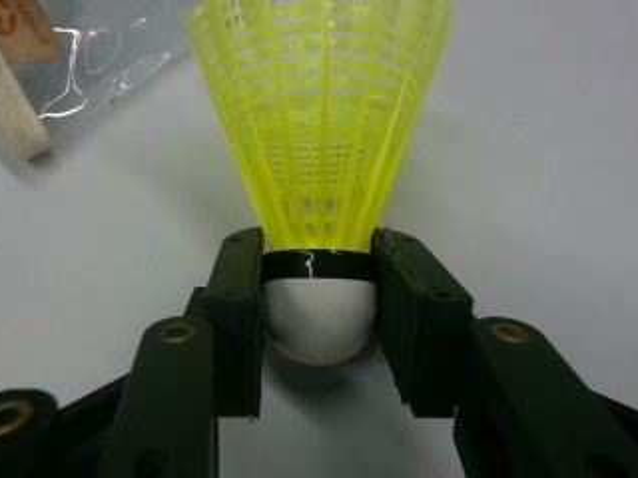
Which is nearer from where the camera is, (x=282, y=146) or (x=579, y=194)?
(x=282, y=146)

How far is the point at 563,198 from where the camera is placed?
0.434ft

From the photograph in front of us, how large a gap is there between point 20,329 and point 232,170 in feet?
0.24

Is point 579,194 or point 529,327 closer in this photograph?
point 529,327

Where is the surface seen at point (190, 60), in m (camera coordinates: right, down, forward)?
(-0.046, -0.064, 0.152)

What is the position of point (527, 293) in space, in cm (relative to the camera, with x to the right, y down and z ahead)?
(5.4, 1.4, 11.8)

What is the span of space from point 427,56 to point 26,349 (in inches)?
4.56

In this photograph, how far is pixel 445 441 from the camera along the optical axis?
10.1 centimetres

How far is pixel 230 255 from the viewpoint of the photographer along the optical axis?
0.271ft

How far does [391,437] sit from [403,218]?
0.191 feet

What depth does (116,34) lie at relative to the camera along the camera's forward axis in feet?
0.51

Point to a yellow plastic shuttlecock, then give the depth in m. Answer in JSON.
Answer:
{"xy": [321, 120], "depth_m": 0.077}

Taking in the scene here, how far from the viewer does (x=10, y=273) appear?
0.11 m

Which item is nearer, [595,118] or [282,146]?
[282,146]

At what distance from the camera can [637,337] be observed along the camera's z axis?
4.50 inches

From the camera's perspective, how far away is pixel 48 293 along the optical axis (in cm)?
11.2

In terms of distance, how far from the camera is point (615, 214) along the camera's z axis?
13.0cm

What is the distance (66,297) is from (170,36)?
10.3 cm
